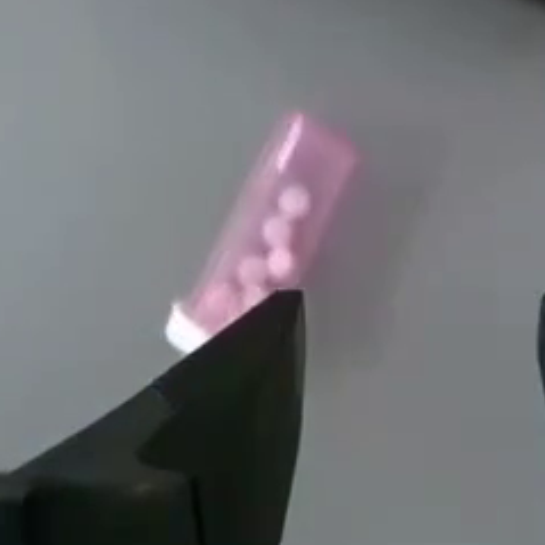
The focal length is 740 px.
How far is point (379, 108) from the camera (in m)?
0.20
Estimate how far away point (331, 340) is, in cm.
19.7
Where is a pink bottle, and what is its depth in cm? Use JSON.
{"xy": [283, 213], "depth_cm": 19.0}
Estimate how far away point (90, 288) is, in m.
0.21
